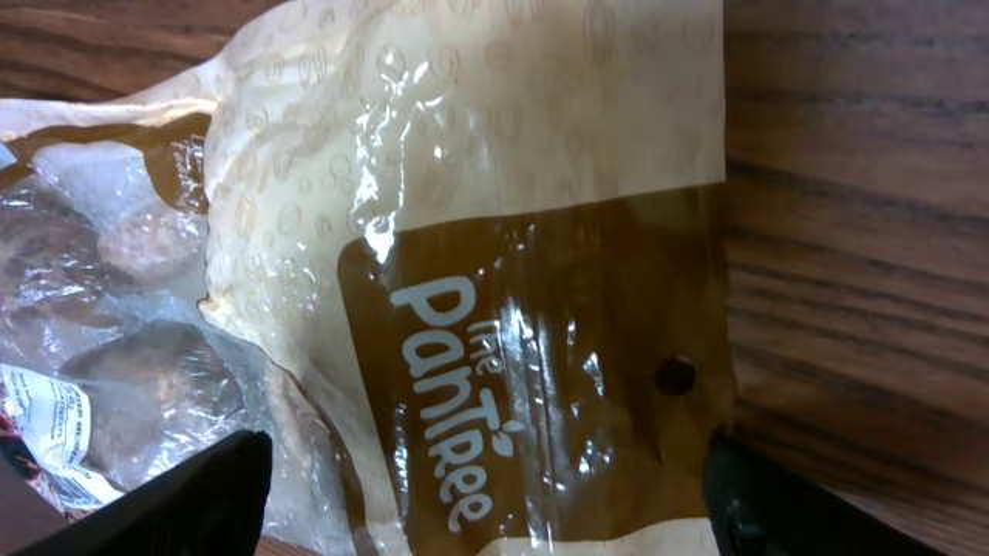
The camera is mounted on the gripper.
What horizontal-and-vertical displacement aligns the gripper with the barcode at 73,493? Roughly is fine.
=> left by 122 millimeters and down by 47 millimeters
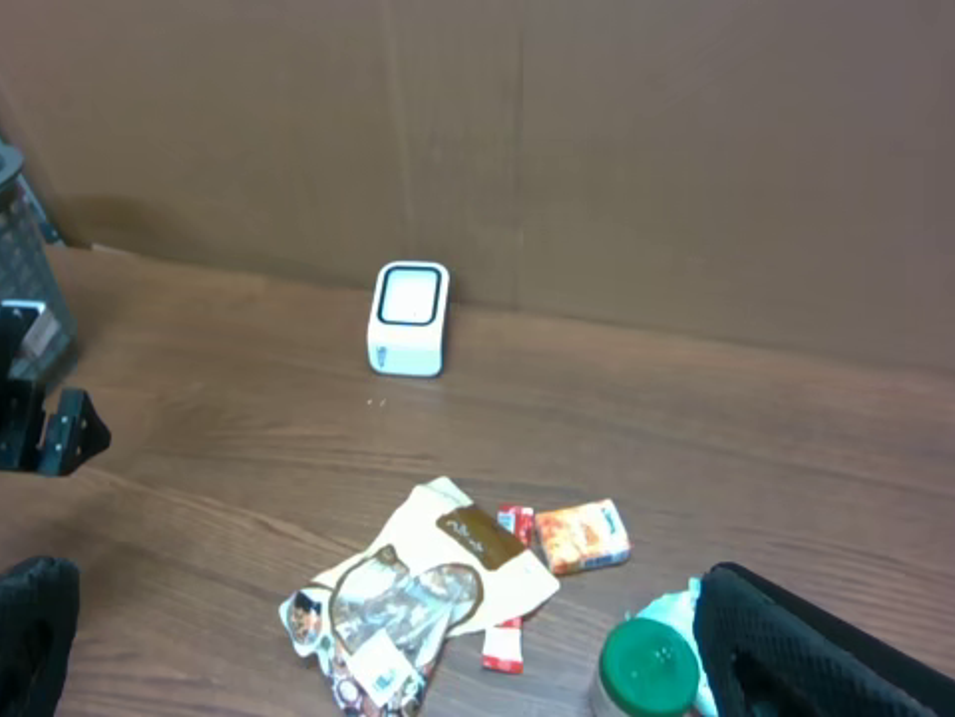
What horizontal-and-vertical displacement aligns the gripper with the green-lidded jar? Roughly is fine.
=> right by 180 millimeters and down by 314 millimeters
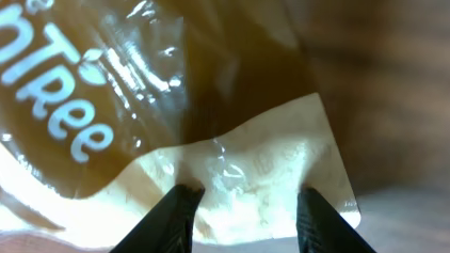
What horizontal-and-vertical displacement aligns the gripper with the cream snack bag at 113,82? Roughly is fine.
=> left by 35 millimeters and up by 32 millimeters
